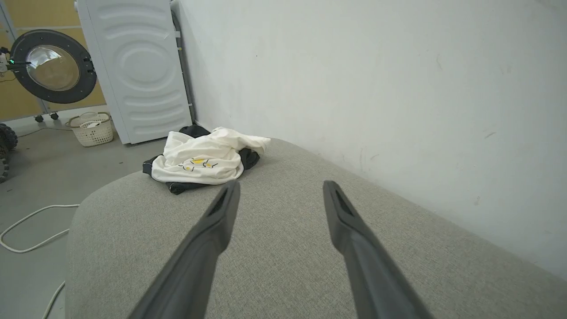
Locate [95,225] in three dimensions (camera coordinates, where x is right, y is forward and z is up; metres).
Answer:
(-0.310, 0.357, -0.112)

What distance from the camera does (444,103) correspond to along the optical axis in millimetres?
404

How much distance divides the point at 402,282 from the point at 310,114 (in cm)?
67.8

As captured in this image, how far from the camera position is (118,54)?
4.155 ft

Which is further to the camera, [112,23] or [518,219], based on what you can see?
[112,23]

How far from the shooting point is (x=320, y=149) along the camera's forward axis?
2.356 feet

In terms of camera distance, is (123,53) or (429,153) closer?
(429,153)

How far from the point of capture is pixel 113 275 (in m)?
0.269

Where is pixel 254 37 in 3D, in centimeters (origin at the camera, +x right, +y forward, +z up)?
(-10.0, 82.8, 46.0)

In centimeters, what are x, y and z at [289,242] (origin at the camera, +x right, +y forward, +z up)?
(1.1, 28.6, -11.0)

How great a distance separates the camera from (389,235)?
30.5 cm

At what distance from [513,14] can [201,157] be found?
21.20 inches

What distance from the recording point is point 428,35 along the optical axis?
0.392 m

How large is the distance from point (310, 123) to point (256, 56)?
37.0 centimetres

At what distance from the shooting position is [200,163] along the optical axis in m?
0.398

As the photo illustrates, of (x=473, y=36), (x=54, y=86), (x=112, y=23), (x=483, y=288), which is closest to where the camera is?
(x=483, y=288)

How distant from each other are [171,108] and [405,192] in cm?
156.9

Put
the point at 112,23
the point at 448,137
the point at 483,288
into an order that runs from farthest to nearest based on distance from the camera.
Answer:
the point at 112,23 → the point at 448,137 → the point at 483,288

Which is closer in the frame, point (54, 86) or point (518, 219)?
point (518, 219)

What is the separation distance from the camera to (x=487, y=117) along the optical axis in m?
0.357

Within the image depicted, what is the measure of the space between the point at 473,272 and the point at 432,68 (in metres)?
0.345

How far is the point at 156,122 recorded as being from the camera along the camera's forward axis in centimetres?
154.0

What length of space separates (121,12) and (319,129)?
135.2 centimetres
